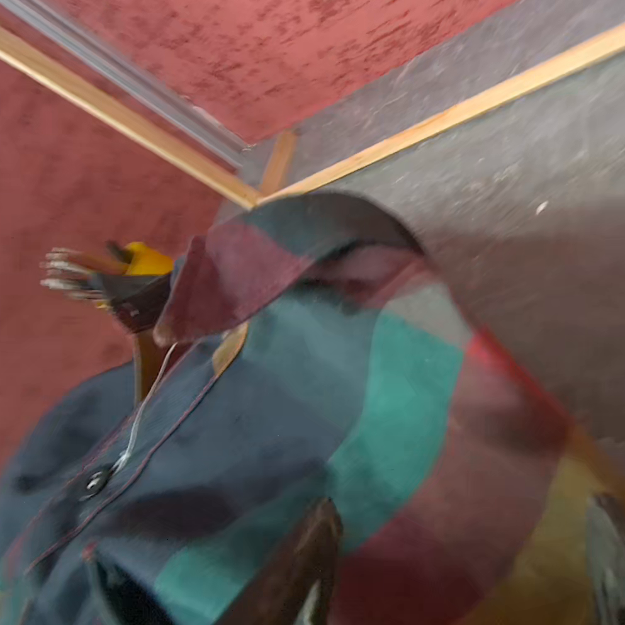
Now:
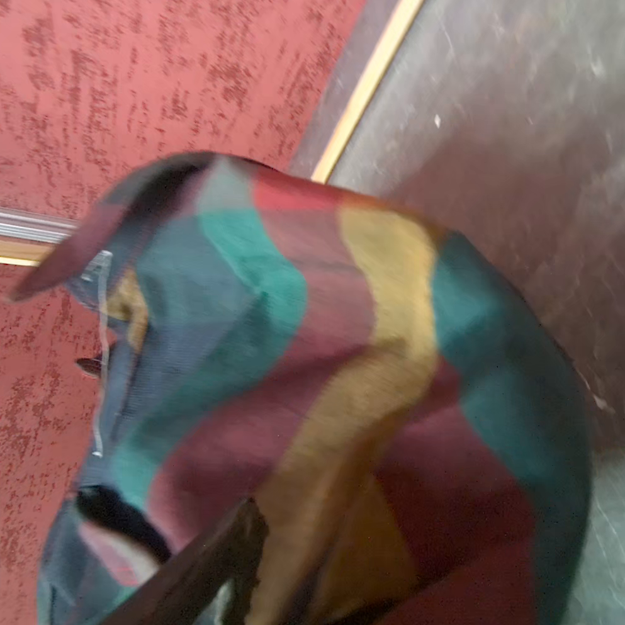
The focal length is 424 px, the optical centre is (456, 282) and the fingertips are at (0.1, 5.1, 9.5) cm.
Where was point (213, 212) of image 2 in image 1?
[408, 322]
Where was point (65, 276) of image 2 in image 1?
[219, 327]
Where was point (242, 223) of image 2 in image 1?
[433, 355]
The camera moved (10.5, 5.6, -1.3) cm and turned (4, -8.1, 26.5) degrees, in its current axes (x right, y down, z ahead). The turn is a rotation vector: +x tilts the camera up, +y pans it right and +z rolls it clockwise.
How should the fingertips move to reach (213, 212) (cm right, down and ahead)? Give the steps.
Match in image 1: (408, 322)
Lens distortion: small
With the camera's turn undone = (408, 322) rotated by (-4, 8.1, -26.5) degrees = (496, 355)
Parallax in x = 496 - 213 = 283 px
Pixels from centre = 496 - 456 = 40 px
Depth = (focal length · move right - pixels from centre · move ahead) / parallax = (424 · 10.5 - 40 · (-1.3)) / 283 = (4452 - (-52)) / 283 = 4504 / 283 = 15.9 cm
Right of the camera ≈ -9.1 cm
Down from the camera ≈ -2.4 cm
From the fingertips = (right, down, depth) - fingertips = (-9.1, -2.4, 15.9) - (0.1, 5.1, 9.5) = (-9.2, -7.5, 6.4) cm
Between the fingers? no
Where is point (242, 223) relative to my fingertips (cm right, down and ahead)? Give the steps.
Match in image 1: (433, 355)
Lens distortion: small
With the camera's turn undone = (433, 355) rotated by (-4, 8.1, -26.5) degrees = (534, 374)
Parallax in x = 534 - 242 = 292 px
Pixels from centre = 534 - 456 = 78 px
Depth = (focal length · move right - pixels from centre · move ahead) / parallax = (424 · 10.5 - 78 · (-1.3)) / 292 = (4452 - (-101.4)) / 292 = 4553.4 / 292 = 15.6 cm
Right of the camera ≈ -7.9 cm
Down from the camera ≈ -2.0 cm
From the fingertips = (right, down, depth) - fingertips = (-7.9, -2.0, 15.6) - (0.1, 5.1, 9.5) = (-8.0, -7.1, 6.1) cm
Between the fingers? no
